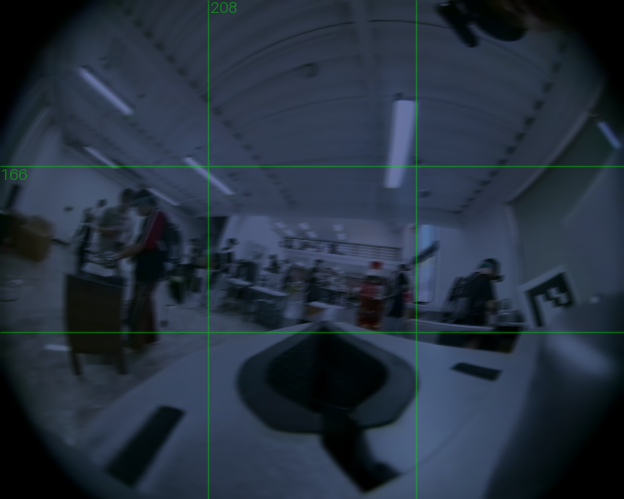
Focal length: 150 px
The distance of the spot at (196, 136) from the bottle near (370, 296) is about 308 centimetres.
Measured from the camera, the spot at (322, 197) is 301 centimetres away.
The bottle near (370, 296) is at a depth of 33 centimetres.
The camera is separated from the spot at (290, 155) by 201 centimetres.
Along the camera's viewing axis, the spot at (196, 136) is 163 centimetres out.
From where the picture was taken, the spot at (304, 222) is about 494 centimetres away.
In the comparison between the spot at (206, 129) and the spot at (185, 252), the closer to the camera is the spot at (206, 129).
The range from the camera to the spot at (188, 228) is 417 centimetres.
